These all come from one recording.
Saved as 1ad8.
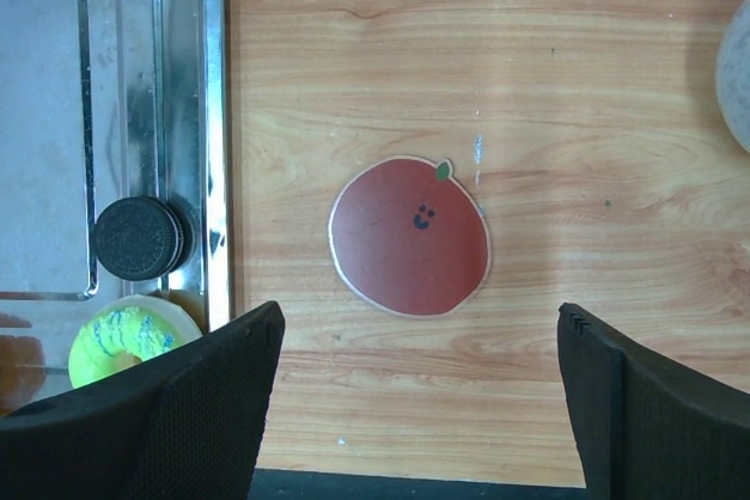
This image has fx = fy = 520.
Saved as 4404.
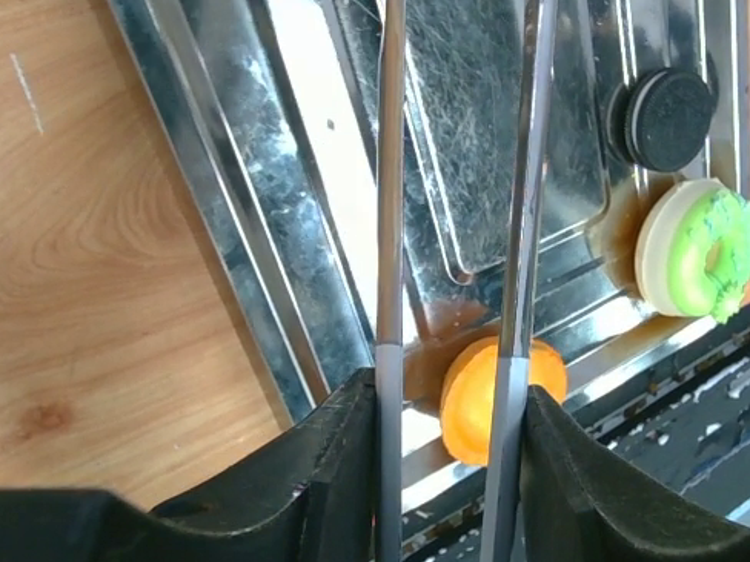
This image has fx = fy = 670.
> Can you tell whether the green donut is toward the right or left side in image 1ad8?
Left.
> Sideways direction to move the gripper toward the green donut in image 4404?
Right.
